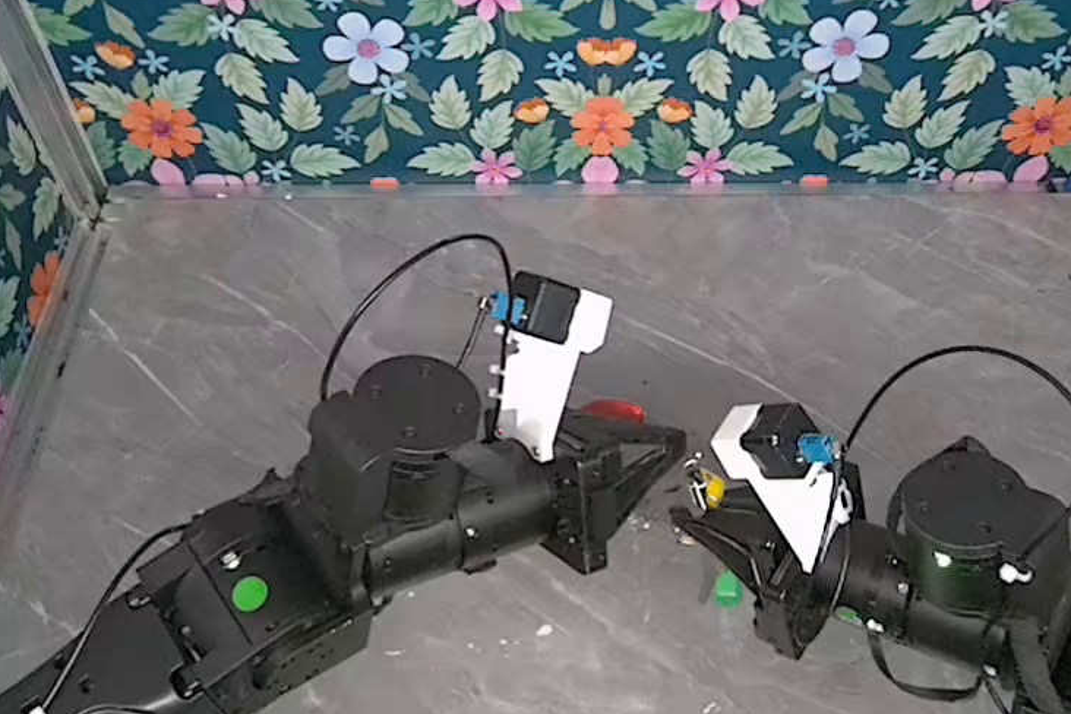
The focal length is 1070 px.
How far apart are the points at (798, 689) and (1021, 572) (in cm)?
44.2
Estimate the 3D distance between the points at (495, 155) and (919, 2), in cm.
48.1
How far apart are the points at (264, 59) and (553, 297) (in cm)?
69.5
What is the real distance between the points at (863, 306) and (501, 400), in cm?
68.8
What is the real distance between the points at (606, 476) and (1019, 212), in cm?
87.3
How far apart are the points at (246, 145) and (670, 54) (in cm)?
48.9
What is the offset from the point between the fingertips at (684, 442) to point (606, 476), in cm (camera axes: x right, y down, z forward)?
-4.9, 0.5, -8.4
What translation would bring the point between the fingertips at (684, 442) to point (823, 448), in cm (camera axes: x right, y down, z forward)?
6.0, -0.8, -7.6
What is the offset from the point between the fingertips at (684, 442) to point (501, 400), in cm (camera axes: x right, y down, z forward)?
-10.2, -3.1, -6.8
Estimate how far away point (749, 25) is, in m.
1.103
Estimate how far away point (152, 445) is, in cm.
102.2
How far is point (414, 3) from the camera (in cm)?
108.0
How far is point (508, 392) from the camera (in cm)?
54.7
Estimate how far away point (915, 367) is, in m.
0.501
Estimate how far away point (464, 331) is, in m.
1.111
